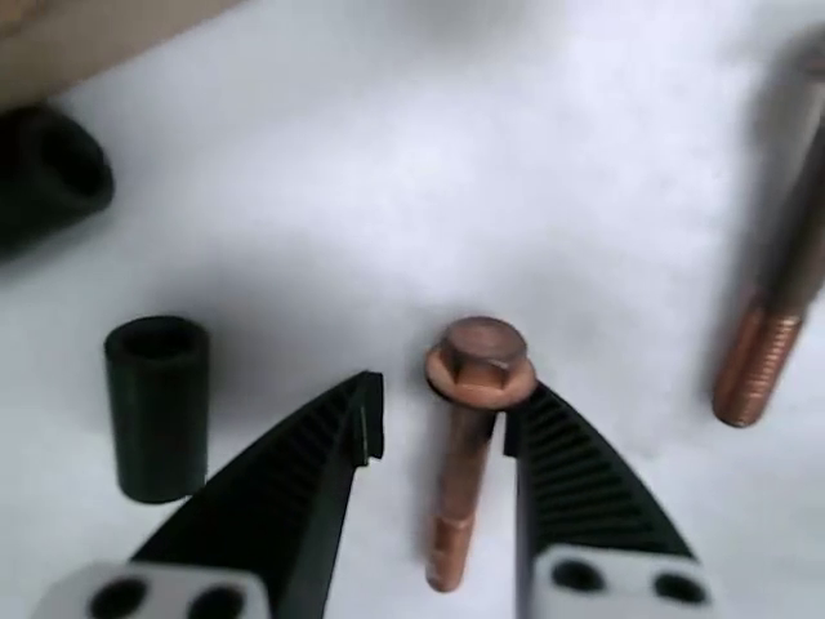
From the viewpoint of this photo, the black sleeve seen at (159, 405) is 0.11 m away.
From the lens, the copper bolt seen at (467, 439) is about 0.12 m away.
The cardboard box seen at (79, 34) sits 0.09 m from the camera.
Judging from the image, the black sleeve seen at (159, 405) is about 0.04 m long.
